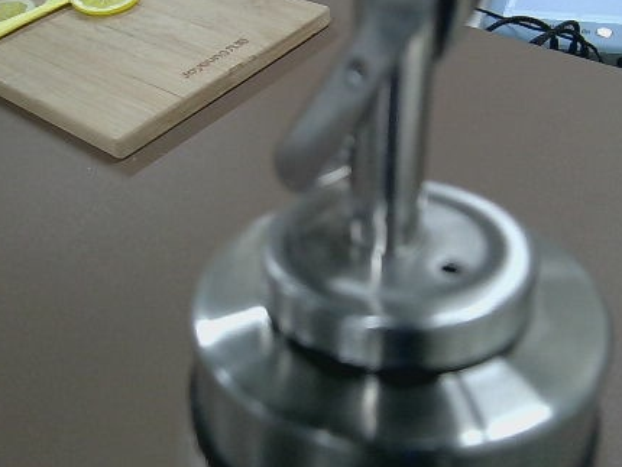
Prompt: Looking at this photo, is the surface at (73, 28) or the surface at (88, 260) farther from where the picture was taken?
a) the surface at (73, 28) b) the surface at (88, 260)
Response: a

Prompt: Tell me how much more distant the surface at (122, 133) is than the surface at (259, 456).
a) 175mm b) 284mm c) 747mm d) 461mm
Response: b

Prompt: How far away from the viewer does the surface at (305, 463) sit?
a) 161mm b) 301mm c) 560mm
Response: a

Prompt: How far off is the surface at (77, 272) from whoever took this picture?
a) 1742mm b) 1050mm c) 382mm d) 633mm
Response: c

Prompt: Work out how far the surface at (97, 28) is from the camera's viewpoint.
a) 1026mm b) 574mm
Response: b

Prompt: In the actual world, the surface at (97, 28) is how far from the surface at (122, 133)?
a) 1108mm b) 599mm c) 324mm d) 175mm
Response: d

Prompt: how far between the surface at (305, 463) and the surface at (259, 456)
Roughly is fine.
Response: 13mm.

